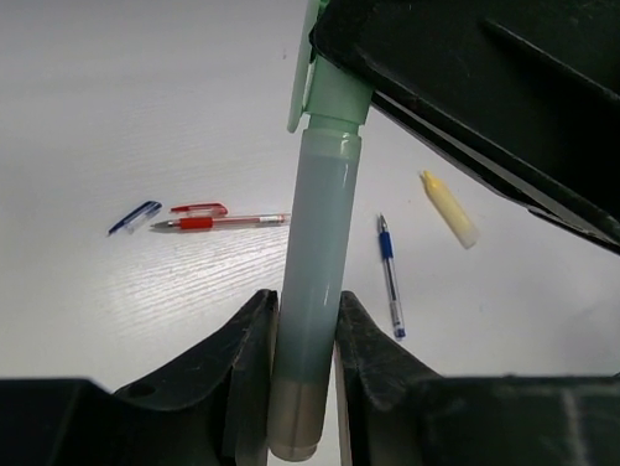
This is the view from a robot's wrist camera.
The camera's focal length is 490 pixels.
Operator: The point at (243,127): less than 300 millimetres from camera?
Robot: No.
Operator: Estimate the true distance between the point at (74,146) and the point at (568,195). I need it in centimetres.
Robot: That's roughly 43.0 centimetres.
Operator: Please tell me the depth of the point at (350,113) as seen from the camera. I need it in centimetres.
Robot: The point at (350,113) sits about 11.1 centimetres away.
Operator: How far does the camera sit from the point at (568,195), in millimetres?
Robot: 103 millimetres from the camera.
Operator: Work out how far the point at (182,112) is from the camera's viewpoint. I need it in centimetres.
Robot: About 49.3 centimetres.
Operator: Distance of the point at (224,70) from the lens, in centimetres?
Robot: About 53.5 centimetres from the camera.
